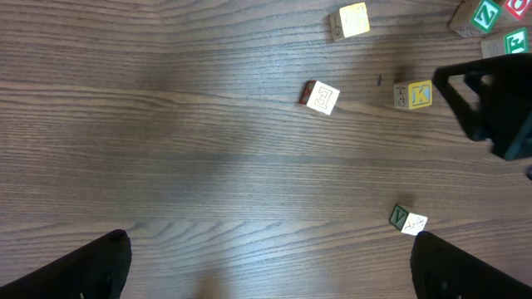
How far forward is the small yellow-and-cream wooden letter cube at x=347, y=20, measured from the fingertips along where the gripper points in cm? around 24.5 cm
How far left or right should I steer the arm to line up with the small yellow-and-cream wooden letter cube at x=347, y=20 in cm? 8.5 cm to the right
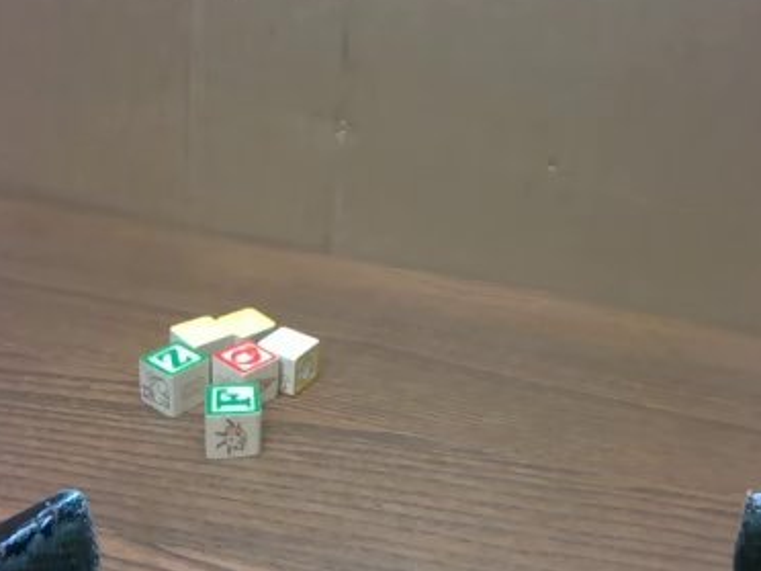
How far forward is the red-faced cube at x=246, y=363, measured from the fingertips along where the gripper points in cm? around 27.9 cm
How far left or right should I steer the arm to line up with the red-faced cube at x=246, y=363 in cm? 10.3 cm to the left
